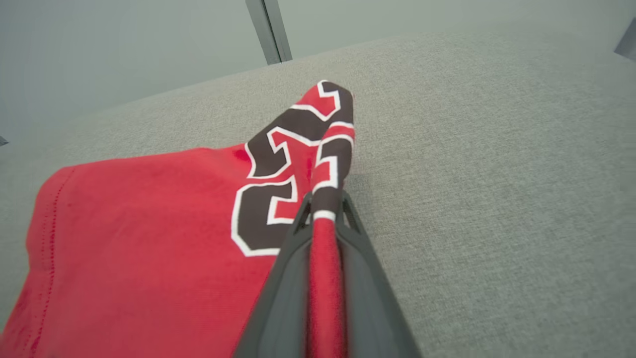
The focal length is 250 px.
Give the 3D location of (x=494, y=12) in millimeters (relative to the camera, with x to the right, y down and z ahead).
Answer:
(446, -417, 597)

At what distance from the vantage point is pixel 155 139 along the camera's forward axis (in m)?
0.263

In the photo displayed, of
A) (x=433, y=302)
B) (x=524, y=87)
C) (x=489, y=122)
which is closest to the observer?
(x=433, y=302)

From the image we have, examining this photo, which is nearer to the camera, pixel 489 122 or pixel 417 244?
pixel 417 244

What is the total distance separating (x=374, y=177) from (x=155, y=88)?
784mm

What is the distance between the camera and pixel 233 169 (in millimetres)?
136

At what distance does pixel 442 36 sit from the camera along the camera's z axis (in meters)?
0.318

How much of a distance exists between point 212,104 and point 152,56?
0.531 meters

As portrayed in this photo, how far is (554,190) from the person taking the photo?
0.488ft

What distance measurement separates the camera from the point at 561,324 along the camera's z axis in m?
0.110

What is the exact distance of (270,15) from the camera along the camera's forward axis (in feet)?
1.965

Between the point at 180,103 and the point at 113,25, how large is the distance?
19.86 inches

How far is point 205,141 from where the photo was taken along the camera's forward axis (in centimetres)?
24.0

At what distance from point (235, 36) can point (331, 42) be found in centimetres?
25.0

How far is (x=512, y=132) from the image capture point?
184mm

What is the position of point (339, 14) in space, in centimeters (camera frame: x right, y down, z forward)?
(5.4, -40.6, 60.1)

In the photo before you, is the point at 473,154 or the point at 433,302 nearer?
the point at 433,302

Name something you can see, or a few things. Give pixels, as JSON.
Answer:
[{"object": "red cloth", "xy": [325, 248]}]
